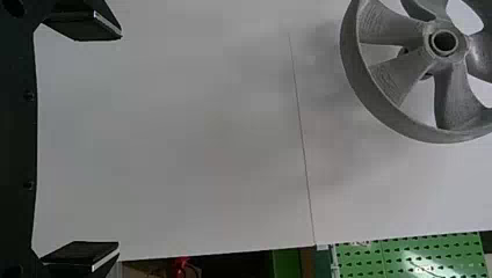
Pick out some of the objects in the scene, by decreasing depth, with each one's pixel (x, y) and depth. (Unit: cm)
green perforated panel: [447, 255]; 123.7 cm
gray spoked wheel: [433, 45]; 35.5 cm

